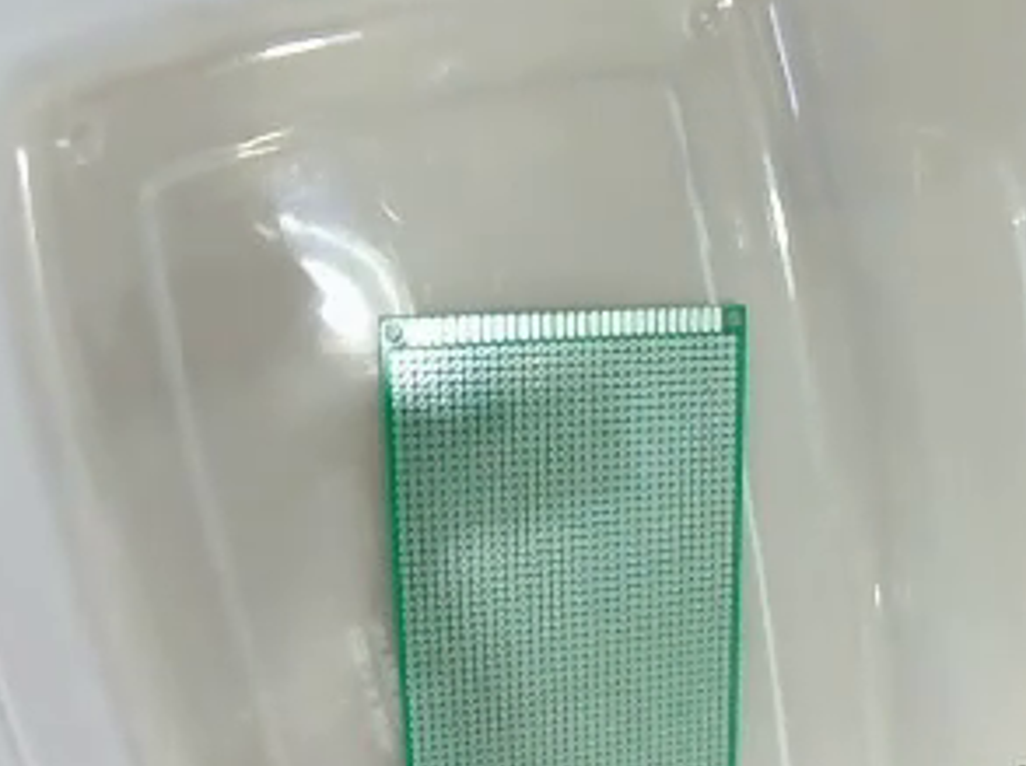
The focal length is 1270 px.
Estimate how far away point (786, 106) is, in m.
0.269
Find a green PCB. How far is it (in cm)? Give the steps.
Pixel: (565, 445)
Opposite edges: (395, 579), (741, 567)
Size in pixels = √((741 - 395)² + (579 - 567)²) = 346 px
Real size ≈ 7.9 cm
Distance from the camera = focal length × real size / size in pixels = 1270 × 7.9 / 346 = 29.0 cm
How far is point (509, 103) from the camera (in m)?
0.251
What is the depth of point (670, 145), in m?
0.263
